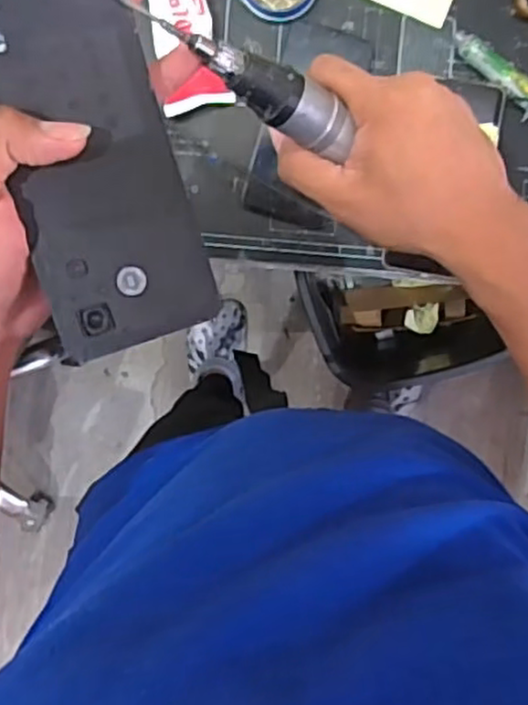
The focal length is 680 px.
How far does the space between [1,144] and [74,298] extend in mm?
71

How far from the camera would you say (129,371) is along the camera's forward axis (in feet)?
4.503

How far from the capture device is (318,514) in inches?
11.04

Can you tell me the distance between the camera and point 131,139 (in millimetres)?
308

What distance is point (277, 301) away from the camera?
134.4cm

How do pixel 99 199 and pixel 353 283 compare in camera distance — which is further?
pixel 353 283

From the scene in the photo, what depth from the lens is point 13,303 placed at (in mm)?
315

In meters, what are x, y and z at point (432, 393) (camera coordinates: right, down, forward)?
(0.336, 0.080, 1.342)

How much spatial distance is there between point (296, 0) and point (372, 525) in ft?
1.424

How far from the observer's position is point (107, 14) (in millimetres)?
290

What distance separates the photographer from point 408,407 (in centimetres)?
132.8

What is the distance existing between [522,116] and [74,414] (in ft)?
3.525

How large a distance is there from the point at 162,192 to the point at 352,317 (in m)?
0.804

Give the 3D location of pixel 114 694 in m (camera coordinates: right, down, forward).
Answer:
(-0.039, 0.089, 0.186)

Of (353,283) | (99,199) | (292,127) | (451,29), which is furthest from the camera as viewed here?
(353,283)

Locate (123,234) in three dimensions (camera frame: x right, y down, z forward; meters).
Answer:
(-0.063, -0.054, 0.313)

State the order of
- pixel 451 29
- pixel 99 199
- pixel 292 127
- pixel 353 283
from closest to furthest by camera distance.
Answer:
pixel 99 199
pixel 292 127
pixel 451 29
pixel 353 283

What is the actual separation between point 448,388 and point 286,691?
3.929ft

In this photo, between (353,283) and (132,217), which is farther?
(353,283)

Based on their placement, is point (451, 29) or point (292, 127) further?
point (451, 29)

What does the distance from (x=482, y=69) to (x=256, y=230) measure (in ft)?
0.743

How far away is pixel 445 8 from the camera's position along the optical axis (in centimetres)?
53.9

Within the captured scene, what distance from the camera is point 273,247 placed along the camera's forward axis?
57.4 cm
